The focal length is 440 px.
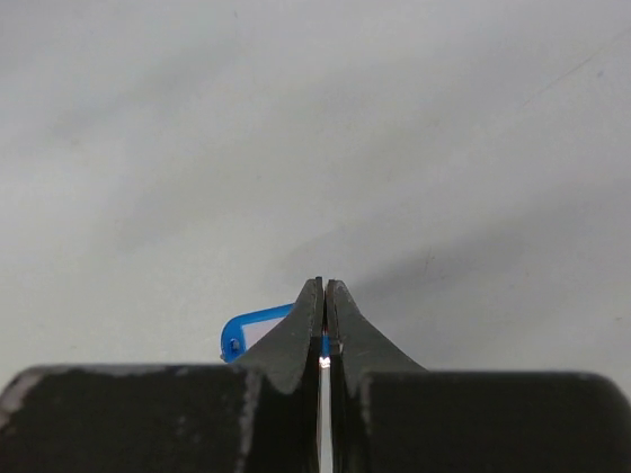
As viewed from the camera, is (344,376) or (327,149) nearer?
(344,376)

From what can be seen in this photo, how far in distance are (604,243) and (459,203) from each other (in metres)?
0.086

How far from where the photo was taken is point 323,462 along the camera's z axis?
0.333 ft

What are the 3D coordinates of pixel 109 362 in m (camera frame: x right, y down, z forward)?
(-0.113, 0.069, 0.243)

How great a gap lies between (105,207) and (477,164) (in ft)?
0.719

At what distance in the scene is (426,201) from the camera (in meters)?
0.251

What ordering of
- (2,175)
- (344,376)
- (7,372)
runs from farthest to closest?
(2,175) > (7,372) > (344,376)

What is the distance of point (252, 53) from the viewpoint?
0.274 metres

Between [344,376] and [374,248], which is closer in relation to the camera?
[344,376]

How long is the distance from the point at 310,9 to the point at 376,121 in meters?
0.086

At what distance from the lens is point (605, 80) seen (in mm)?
263

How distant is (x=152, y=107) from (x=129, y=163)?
0.124 feet

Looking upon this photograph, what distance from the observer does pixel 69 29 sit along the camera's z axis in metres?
0.284

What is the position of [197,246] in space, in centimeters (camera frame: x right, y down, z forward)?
(-6.7, 0.5, 25.2)

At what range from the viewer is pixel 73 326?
0.815ft

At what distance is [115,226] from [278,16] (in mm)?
163

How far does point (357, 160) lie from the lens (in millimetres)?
258

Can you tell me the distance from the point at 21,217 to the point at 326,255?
0.181 meters

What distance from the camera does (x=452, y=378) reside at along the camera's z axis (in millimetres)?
34

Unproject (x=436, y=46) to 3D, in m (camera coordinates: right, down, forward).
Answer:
(0.075, -0.118, 0.270)

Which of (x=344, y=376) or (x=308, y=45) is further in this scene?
(x=308, y=45)

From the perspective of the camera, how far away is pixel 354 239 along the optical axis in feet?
0.815

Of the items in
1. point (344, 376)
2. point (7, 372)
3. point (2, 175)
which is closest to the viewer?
point (344, 376)
